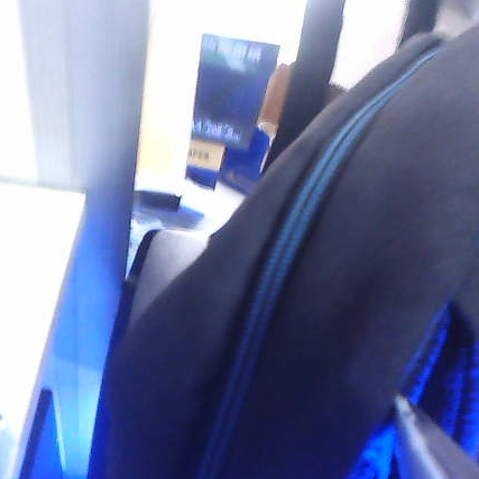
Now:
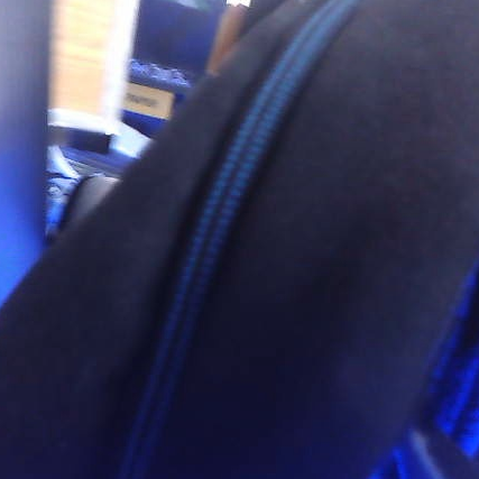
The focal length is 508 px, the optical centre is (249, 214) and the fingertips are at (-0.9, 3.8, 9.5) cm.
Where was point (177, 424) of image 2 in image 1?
[250, 417]
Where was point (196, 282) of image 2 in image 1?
[260, 321]
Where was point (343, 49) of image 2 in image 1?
[360, 159]
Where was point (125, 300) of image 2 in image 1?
[211, 331]
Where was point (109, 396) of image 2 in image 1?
[203, 396]
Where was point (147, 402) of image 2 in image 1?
[229, 400]
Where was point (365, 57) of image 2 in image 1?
[374, 164]
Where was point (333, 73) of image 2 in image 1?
[351, 178]
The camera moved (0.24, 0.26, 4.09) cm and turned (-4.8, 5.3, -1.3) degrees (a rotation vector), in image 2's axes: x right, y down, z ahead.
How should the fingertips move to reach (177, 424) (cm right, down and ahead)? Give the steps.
Same point in image 1: (250, 417)
Lens distortion: small
With the camera's turn undone = (250, 417) rotated by (4.8, -5.3, 1.3) degrees = (199, 369)
Parallax in y = 369 − 424 = -55 px
Pixels from centre = 369 − 214 = 155 px
Depth = (focal length × move down − pixels from centre × move ahead) ÷ parallax = (508 × 0.26 − 155 × 4.09) ÷ (-55) = (132.08 − 633.95) ÷ (-55) = -501.87 ÷ (-55) = 9.1 cm
Right of the camera = (x − centre x) × depth ÷ focal length = (177 − 249) × 9.1 ÷ 508 = -1.3 cm
Down from the camera = (y − centre y) × depth ÷ focal length = (424 − 214) × 9.1 ÷ 508 = 3.8 cm
From the fingertips = (right, down, depth) − fingertips = (-1.3, 3.8, 9.1) − (-0.9, 3.8, 9.5) = (-0.4, 0.0, -0.4) cm
Is that point where the fingertips would close? yes
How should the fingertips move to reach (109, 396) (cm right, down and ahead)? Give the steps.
Same point in image 1: (203, 396)
Lens distortion: small
With the camera's turn undone = (203, 396) rotated by (4.8, -5.3, 1.3) degrees = (153, 350)
Parallax in y = 350 − 396 = -46 px
Pixels from centre = 350 − 214 = 136 px
Depth = (focal length × move down − pixels from centre × move ahead) ÷ parallax = (508 × 0.26 − 136 × 4.09) ÷ (-46) = (132.08 − 556.24) ÷ (-46) = -424.16 ÷ (-46) = 9.2 cm
Right of the camera = (x − centre x) × depth ÷ focal length = (109 − 249) × 9.2 ÷ 508 = -2.5 cm
Down from the camera = (y − centre y) × depth ÷ focal length = (396 − 214) × 9.2 ÷ 508 = 3.3 cm
From the fingertips = (right, down, depth) − fingertips = (-2.5, 3.3, 9.2) − (-0.9, 3.8, 9.5) = (-1.6, -0.5, -0.3) cm
Is that point where the fingertips would close? yes
